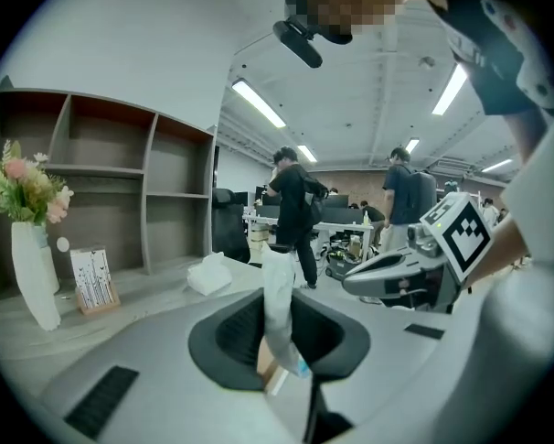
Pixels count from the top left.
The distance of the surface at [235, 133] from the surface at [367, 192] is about 4.641 m.
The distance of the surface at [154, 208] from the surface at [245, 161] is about 4.584 m.
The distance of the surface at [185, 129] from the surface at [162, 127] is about 0.094 m.
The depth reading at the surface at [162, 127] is 0.376 m.
